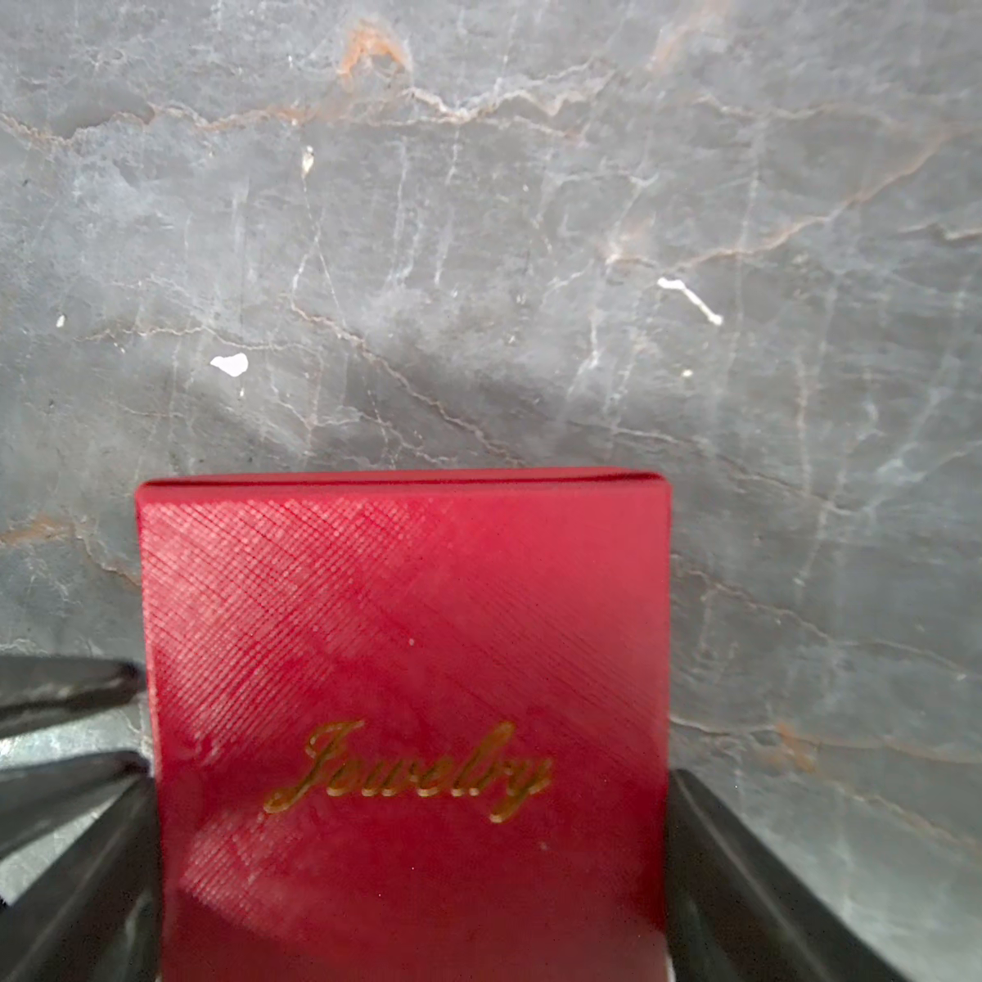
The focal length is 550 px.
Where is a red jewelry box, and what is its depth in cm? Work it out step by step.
Pixel: (407, 636)
Endpoints: (154, 725), (667, 725)
Span in pixels = 667 - 154 = 513 px
Actual span: about 8.0 cm
Depth = focal length * actual span / span in pixels = 550 * 8.0 / 513 = 8.6 cm
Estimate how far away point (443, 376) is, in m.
0.135
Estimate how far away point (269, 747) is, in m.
0.085
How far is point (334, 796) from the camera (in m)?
0.085
